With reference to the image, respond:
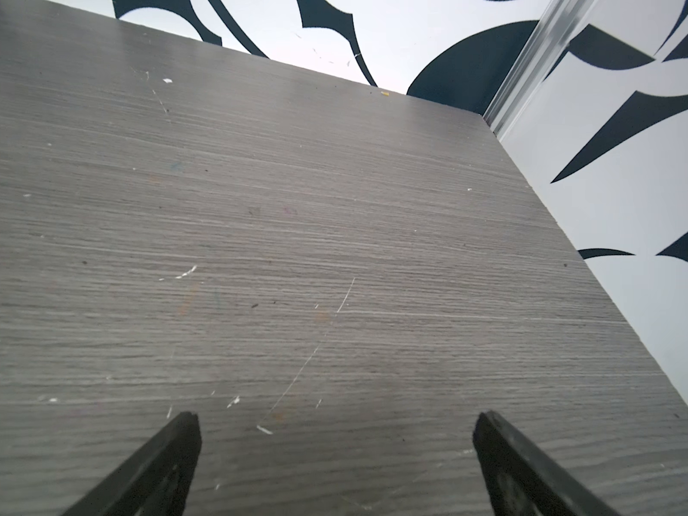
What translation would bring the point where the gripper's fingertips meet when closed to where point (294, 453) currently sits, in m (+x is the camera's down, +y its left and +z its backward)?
(0.027, 0.019, -0.030)

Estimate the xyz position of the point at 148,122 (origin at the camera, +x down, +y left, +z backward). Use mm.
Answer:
(-102, 157, -231)

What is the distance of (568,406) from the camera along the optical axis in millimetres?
175

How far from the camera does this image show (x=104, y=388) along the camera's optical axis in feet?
0.392

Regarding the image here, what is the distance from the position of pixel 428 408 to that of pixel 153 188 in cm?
21.2

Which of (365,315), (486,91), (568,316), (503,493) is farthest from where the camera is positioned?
(486,91)

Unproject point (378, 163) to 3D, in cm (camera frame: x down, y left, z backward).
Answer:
(-8.7, -3.3, -28.7)

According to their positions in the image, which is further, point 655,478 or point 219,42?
point 219,42

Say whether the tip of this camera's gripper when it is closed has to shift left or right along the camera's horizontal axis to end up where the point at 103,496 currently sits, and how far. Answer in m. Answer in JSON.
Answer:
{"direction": "left", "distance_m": 0.051}

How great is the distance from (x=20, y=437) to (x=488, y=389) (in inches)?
8.36

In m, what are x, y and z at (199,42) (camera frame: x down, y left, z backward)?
(-0.239, 0.172, -0.342)

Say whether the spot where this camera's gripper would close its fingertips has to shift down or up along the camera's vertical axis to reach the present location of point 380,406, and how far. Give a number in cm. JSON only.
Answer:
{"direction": "down", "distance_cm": 1.9}

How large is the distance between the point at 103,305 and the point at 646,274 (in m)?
0.439

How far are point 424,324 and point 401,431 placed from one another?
0.063m

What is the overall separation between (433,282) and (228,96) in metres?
0.258

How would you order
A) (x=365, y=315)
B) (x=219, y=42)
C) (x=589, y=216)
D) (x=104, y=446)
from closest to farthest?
(x=104, y=446), (x=365, y=315), (x=589, y=216), (x=219, y=42)

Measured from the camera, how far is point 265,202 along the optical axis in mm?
212

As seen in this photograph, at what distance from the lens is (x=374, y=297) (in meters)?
0.186

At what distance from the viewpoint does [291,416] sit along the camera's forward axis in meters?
0.132

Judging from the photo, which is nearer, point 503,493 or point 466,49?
point 503,493

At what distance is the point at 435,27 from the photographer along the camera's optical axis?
0.389 metres

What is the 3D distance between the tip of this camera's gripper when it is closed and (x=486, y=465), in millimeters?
50

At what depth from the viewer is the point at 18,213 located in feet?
0.512

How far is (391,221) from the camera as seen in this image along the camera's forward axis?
0.776ft

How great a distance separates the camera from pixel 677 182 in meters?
0.270

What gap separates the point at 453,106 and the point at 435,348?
42.5 centimetres

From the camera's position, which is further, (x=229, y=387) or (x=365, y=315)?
(x=365, y=315)
